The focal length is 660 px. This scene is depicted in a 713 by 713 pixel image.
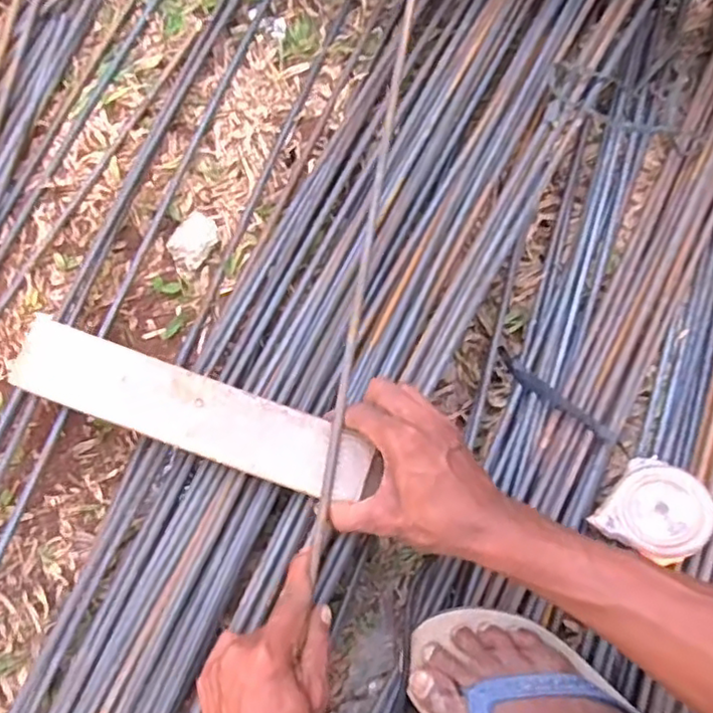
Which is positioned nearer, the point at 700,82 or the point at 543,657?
the point at 543,657

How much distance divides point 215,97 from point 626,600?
55.3 cm

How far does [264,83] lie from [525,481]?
462mm

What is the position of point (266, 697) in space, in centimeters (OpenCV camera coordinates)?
(-5.6, 21.0, 40.3)

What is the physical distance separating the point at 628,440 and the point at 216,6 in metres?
0.578

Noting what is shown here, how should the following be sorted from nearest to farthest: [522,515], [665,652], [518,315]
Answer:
[665,652] < [522,515] < [518,315]

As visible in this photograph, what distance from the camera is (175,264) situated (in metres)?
0.615

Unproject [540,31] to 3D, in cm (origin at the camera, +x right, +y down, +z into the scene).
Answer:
(17.1, -30.6, 64.7)

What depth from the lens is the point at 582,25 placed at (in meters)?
0.640

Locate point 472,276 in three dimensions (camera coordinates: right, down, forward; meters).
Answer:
(0.097, -0.069, 0.580)

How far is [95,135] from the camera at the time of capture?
619 mm

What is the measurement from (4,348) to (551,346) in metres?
0.501

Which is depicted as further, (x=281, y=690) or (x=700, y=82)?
(x=700, y=82)

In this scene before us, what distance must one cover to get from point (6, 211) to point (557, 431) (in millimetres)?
543

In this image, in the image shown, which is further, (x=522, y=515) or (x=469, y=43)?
(x=469, y=43)

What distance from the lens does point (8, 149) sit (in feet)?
1.967

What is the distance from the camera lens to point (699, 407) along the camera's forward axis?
2.033 ft

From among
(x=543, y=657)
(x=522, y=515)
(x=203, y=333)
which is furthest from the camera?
(x=203, y=333)

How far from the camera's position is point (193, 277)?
0.611 m

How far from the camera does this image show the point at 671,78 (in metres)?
0.703

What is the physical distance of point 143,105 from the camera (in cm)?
63.2

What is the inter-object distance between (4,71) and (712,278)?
2.262 ft

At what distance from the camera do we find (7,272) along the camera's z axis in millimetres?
595
